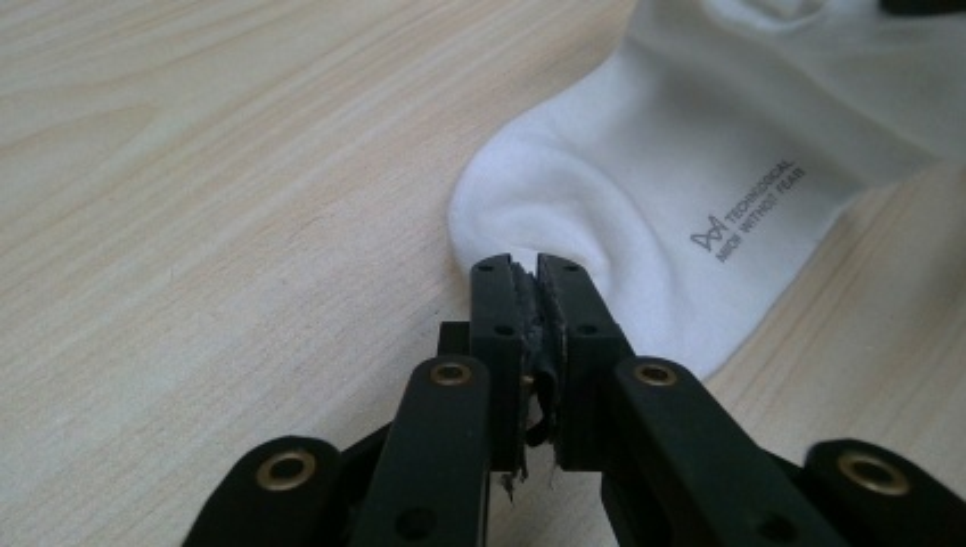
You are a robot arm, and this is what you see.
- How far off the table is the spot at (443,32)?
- 0.0 centimetres
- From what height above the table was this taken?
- 10.8 centimetres
